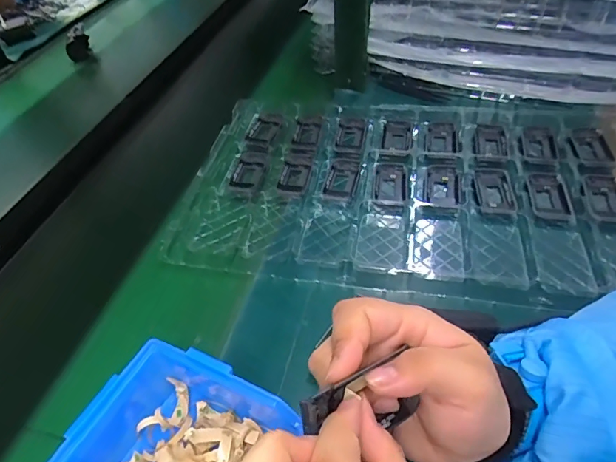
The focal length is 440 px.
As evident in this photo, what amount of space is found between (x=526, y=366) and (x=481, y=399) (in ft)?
0.229

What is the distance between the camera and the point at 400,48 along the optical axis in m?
0.654

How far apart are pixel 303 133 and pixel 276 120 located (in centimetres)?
4.5

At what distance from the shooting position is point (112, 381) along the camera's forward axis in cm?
30.7

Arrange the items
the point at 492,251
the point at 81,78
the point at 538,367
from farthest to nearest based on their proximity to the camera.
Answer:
the point at 81,78
the point at 492,251
the point at 538,367

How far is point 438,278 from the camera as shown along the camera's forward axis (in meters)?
0.427

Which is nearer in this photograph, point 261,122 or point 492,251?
point 492,251

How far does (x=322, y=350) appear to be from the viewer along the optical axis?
0.743 ft

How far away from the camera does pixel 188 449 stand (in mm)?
311

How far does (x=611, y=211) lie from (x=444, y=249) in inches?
7.29

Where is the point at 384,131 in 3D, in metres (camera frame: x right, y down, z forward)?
(0.102, -0.132, 0.598)

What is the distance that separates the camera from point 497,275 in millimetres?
427

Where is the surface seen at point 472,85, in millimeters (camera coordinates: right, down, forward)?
(235, -207, 641)

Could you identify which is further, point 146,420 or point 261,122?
point 261,122

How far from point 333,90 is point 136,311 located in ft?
1.399

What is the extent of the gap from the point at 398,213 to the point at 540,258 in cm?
14.7

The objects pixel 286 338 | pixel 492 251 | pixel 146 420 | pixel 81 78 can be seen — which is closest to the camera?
pixel 146 420

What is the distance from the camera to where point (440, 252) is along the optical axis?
44.9cm

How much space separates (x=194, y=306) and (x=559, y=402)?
353 mm

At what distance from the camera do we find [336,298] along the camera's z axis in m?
0.421

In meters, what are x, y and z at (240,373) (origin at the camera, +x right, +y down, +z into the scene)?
(-0.057, 0.120, 0.364)

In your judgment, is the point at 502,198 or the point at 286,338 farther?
the point at 502,198

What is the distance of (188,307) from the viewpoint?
1.569 feet
